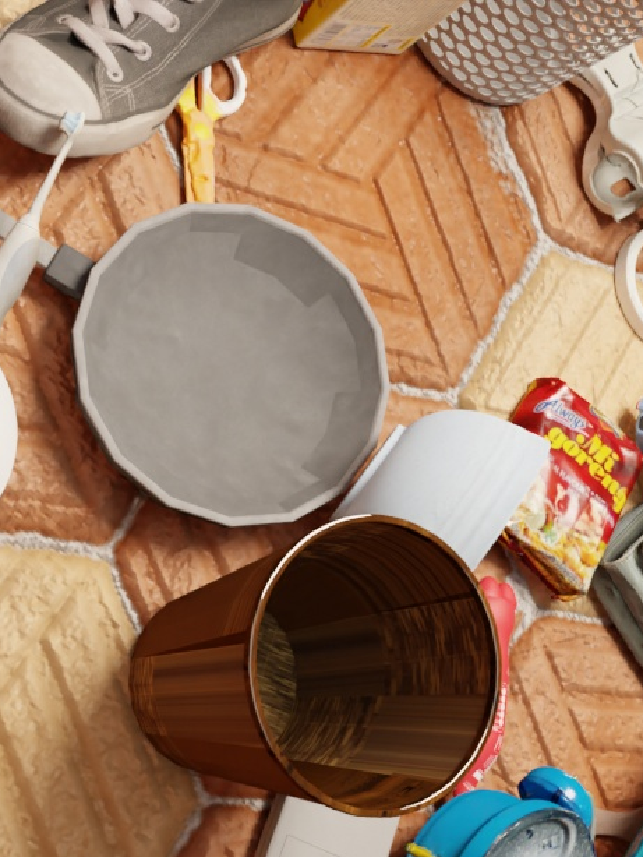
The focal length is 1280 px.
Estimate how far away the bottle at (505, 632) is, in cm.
76.6
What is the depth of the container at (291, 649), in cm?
62.7
